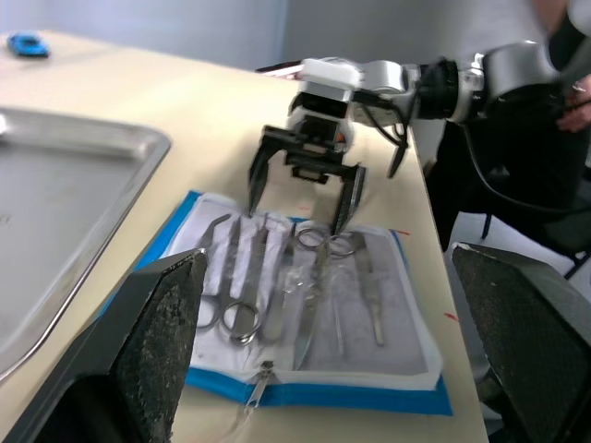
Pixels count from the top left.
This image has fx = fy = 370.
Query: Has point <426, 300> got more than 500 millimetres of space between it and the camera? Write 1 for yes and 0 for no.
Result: 0
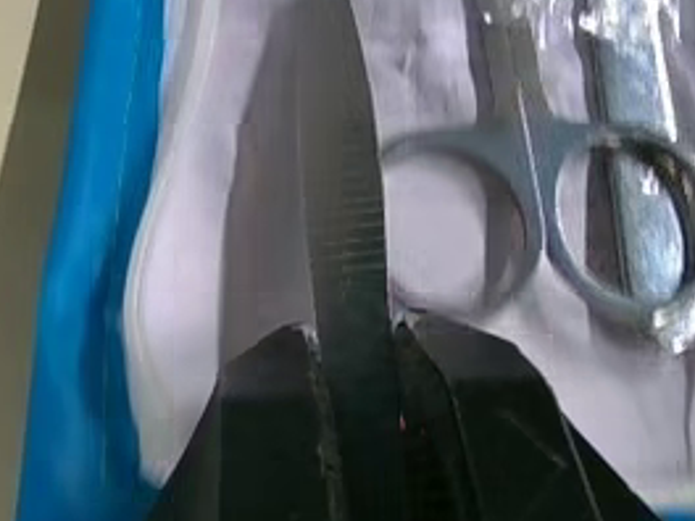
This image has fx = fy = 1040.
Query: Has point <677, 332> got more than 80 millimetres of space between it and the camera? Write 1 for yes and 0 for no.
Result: 1
